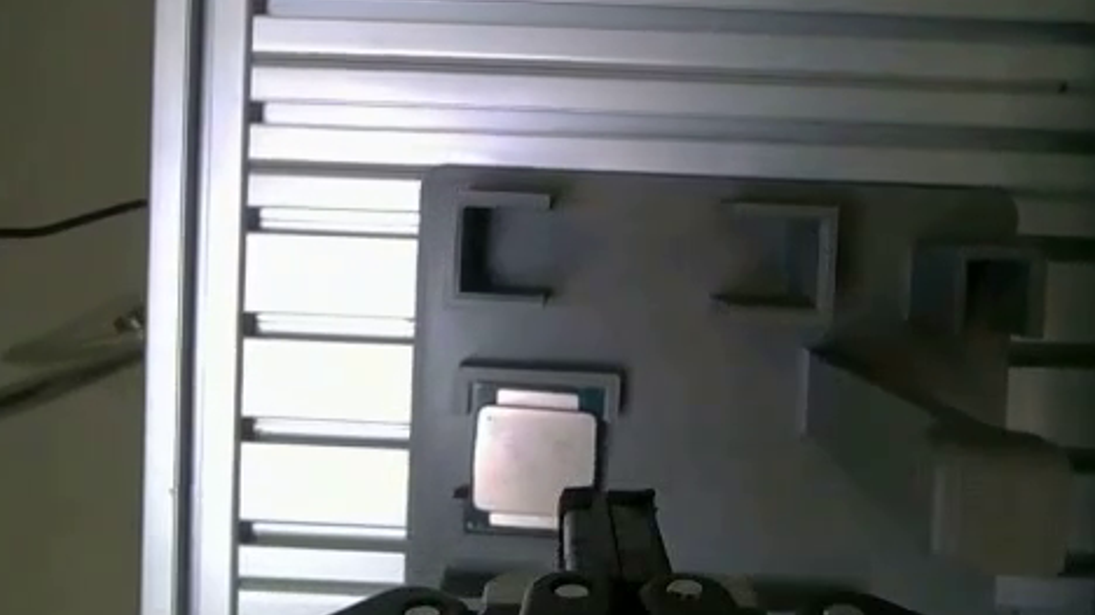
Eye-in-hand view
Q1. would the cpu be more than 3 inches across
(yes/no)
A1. no

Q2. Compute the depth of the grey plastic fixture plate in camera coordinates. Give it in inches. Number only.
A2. 13.3

